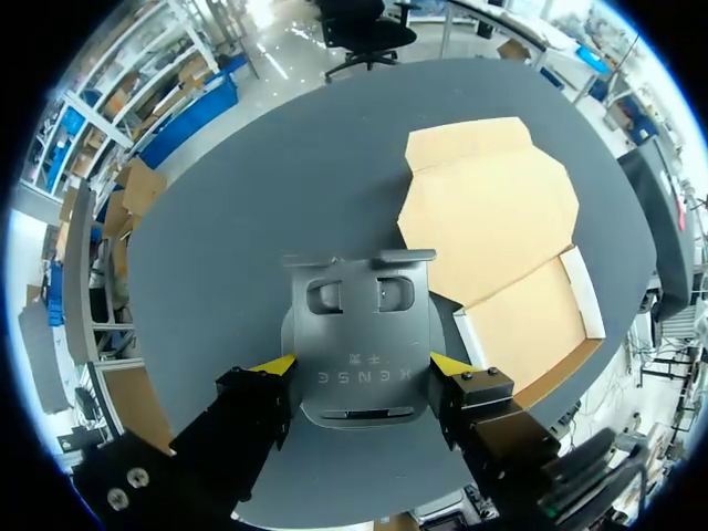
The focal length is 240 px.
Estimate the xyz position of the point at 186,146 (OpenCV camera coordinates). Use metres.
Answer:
(-1.538, -1.102, 1.337)

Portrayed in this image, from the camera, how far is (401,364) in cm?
10.0

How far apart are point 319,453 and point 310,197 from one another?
0.343 m

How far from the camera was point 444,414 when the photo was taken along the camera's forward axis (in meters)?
0.078

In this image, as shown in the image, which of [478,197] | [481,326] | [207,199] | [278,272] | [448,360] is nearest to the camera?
[448,360]

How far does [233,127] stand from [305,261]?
188.7 cm

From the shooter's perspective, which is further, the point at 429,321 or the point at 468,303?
the point at 468,303

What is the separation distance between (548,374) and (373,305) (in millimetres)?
295

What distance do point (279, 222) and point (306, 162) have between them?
10.0 centimetres

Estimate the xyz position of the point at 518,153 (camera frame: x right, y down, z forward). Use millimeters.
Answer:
(184, -145, 206)

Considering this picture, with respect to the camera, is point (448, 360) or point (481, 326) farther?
point (481, 326)

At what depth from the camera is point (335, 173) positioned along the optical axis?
11.66 inches

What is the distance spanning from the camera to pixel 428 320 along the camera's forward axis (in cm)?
10.2

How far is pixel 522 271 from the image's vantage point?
216mm

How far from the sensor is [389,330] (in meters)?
0.102

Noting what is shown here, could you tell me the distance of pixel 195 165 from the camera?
33.3cm

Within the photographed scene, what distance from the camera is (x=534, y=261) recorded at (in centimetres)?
21.6

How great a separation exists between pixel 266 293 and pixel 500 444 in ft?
0.935

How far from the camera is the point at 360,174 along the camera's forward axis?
29.3cm

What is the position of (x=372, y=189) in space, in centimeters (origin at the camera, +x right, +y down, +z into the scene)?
(1.0, -10.9, 28.7)

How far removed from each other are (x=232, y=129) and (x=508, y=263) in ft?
6.236

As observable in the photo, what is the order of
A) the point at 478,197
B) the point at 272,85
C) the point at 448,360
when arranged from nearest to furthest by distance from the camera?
the point at 448,360 → the point at 478,197 → the point at 272,85

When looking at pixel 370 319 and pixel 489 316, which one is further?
pixel 489 316
